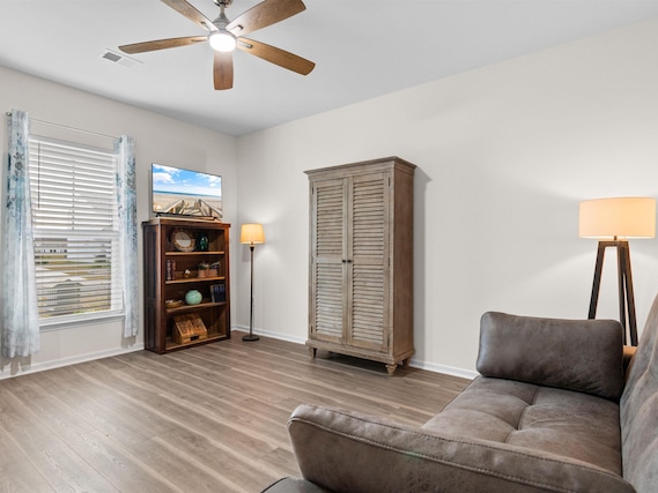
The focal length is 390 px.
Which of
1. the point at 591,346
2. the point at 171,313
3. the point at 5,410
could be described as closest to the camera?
the point at 591,346

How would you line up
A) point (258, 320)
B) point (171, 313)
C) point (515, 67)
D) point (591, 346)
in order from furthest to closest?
point (258, 320)
point (171, 313)
point (515, 67)
point (591, 346)

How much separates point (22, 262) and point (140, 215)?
127 cm

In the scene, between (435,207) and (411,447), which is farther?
(435,207)

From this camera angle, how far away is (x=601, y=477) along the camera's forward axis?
1.94 feet

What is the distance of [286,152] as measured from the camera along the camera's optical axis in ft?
16.1

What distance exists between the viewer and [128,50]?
247 cm

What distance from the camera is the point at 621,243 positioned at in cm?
261

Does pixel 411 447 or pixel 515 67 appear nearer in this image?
pixel 411 447

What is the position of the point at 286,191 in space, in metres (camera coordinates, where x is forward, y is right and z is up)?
(4.90, -0.55, 0.70)

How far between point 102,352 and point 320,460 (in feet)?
13.3

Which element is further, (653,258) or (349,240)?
(349,240)

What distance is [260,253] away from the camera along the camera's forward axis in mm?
5181

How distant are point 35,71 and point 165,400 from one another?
3.13 metres

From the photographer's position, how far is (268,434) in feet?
7.87

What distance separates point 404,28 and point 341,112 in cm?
161

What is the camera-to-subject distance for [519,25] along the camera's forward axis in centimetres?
284

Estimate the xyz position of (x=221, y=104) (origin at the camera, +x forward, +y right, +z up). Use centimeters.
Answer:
(425, -119, 157)

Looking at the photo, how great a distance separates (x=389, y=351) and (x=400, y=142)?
2.05 m

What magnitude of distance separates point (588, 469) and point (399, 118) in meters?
3.74

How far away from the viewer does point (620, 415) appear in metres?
1.68

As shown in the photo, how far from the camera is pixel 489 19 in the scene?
2.73m

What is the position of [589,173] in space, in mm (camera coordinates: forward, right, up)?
(3025, 1965, 552)
